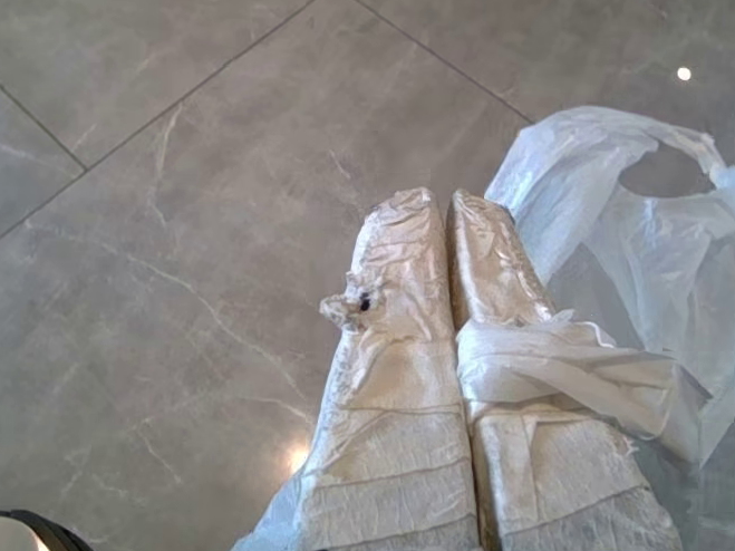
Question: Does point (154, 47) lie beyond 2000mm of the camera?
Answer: no

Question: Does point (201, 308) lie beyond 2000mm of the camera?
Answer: no

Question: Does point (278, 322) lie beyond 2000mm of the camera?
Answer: no

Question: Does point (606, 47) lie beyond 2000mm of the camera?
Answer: no

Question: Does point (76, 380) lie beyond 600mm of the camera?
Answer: yes

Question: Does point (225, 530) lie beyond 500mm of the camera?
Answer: yes

